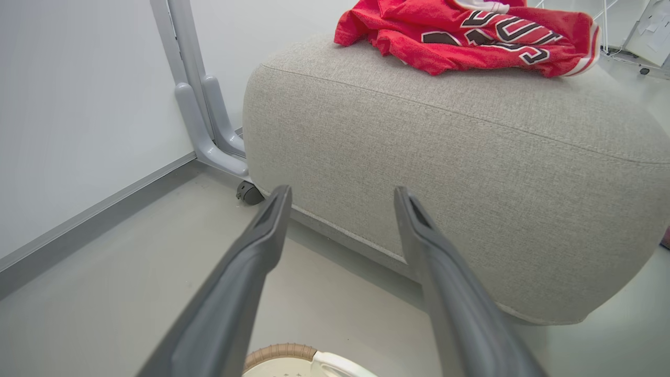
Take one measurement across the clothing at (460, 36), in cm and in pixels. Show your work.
Physical size ~ 29.2 cm
Endpoints: (335, 34), (599, 39)
Size in the image = sqrt((599 - 335)**2 + (39 - 34)**2) = 264 px
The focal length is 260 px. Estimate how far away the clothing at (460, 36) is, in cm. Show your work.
Distance = focal length * physical size / size in the image = 260 * 29.2 / 264 = 28.8 cm
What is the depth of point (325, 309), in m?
0.402
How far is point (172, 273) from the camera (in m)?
0.435
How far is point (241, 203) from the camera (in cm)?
57.3
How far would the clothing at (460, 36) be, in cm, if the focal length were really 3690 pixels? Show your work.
Distance = focal length * physical size / size in the image = 3690 * 29.2 / 264 = 408.1 cm
